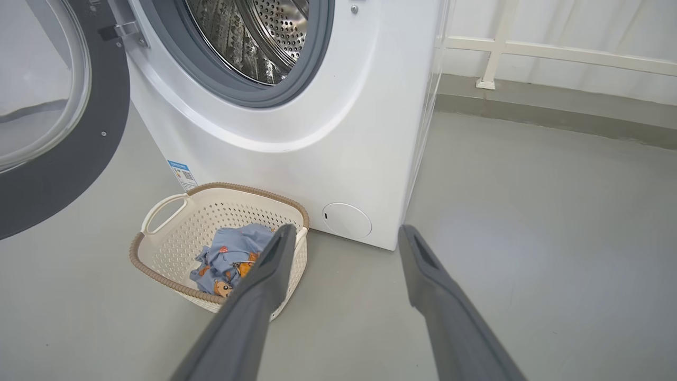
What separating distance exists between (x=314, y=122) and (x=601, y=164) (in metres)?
0.833

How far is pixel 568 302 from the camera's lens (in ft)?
1.448

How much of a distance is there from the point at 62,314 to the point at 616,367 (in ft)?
3.047

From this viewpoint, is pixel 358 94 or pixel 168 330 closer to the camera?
pixel 358 94

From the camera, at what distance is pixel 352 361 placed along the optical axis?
0.395 m

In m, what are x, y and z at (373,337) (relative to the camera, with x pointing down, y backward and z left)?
(0.232, -0.419, -0.057)

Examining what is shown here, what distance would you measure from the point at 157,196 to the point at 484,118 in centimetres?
105.3

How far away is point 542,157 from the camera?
745mm

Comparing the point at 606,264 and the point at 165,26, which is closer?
the point at 165,26

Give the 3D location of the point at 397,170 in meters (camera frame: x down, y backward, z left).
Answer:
(-0.029, -0.382, -0.087)

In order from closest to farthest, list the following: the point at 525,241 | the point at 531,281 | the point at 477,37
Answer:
the point at 531,281
the point at 525,241
the point at 477,37

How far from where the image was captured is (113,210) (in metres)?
0.668

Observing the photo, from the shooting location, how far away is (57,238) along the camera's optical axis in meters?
0.605

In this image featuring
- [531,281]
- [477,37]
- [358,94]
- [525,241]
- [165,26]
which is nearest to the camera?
[358,94]

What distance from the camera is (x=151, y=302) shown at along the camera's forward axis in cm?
48.2

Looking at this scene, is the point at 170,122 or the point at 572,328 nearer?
the point at 572,328

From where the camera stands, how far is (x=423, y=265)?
0.278ft

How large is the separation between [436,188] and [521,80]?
68.9 cm

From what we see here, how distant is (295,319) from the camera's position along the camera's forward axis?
446 mm

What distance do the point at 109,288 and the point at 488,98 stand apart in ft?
3.790

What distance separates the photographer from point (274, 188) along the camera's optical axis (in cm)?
51.4

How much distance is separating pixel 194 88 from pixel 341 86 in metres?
0.270

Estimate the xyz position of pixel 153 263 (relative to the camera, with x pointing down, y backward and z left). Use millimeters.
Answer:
(123, -442, 310)
